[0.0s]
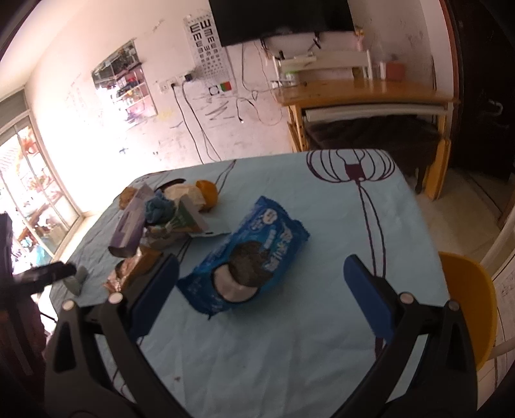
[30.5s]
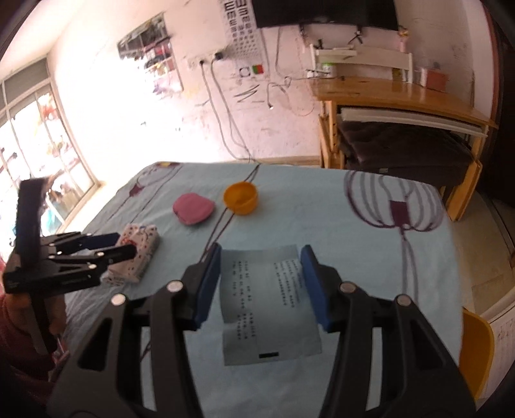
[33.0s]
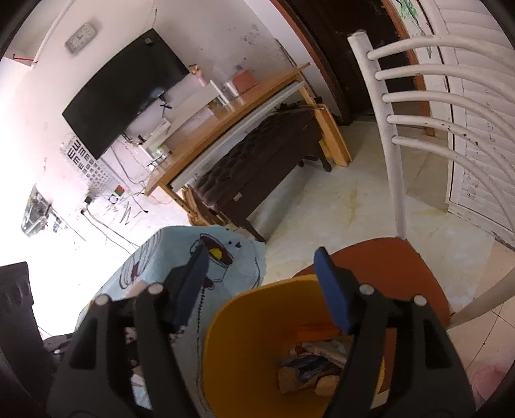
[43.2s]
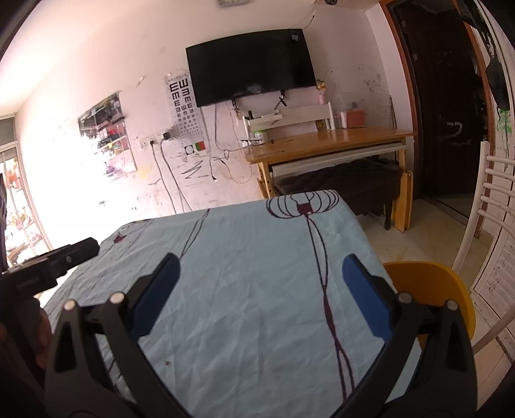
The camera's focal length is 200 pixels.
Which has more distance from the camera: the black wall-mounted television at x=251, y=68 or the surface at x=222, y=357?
the black wall-mounted television at x=251, y=68
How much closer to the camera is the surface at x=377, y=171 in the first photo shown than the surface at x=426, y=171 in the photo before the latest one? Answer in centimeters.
59.2 cm
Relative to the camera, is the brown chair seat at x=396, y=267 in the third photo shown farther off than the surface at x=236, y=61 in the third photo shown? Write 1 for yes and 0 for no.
0
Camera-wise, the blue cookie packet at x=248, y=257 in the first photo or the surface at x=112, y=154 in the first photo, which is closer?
the blue cookie packet at x=248, y=257 in the first photo
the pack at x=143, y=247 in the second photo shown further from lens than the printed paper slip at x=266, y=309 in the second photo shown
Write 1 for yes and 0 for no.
1
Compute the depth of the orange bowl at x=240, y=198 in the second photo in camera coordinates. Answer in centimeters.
24.3 cm
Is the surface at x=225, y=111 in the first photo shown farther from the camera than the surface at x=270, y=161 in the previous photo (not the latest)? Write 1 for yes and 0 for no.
1
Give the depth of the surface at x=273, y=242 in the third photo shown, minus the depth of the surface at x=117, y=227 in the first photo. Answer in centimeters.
101.1 cm
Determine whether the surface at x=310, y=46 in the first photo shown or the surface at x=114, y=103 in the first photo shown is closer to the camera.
the surface at x=310, y=46 in the first photo shown
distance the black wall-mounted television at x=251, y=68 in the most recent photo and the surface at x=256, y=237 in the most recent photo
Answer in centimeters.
144.4 cm
